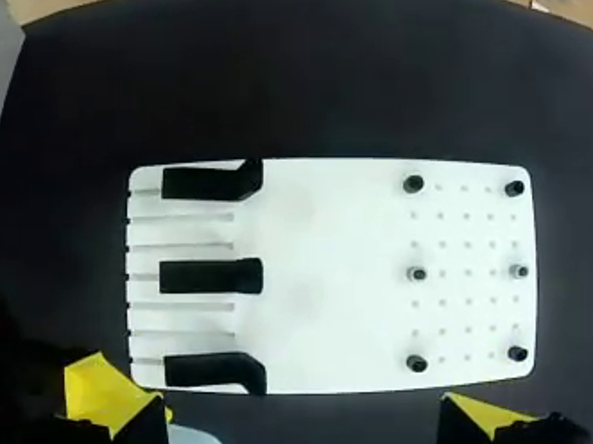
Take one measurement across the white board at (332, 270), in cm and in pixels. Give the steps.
Actual span ≈ 15.7 cm
Opposite edges: (332, 160), (332, 392)
Span in pixels = 392 - 160 = 232 px
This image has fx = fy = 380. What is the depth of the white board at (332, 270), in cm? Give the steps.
Distance from the camera = focal length · actual span / span in pixels = 380 · 15.7 / 232 = 25.7 cm
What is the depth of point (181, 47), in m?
0.254
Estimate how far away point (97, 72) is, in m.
0.252
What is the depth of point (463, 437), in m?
0.097
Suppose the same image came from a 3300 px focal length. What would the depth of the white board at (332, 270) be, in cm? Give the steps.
Distance from the camera = focal length · actual span / span in pixels = 3300 · 15.7 / 232 = 223.3 cm
